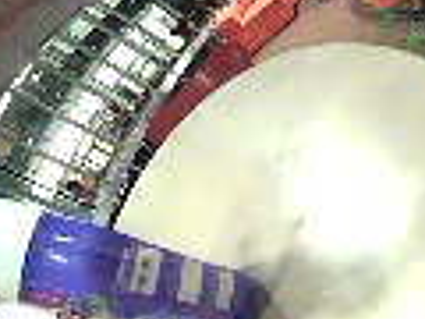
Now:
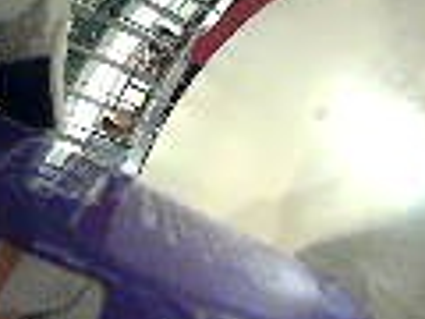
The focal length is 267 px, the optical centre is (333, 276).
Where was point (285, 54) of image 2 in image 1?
[196, 164]
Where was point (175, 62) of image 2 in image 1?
[136, 123]
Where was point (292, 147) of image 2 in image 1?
[193, 235]
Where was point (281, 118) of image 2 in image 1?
[190, 215]
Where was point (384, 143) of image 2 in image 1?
[225, 234]
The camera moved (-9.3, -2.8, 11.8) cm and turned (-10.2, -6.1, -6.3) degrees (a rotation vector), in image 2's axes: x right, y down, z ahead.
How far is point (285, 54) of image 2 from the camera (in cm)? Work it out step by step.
Match in image 1: (196, 164)
Lens distortion: too large to triangulate
Depth by eye: about 20.7 cm
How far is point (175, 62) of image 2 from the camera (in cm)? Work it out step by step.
Match in image 1: (136, 123)
Lens distortion: too large to triangulate
Depth by eye: about 344.0 cm
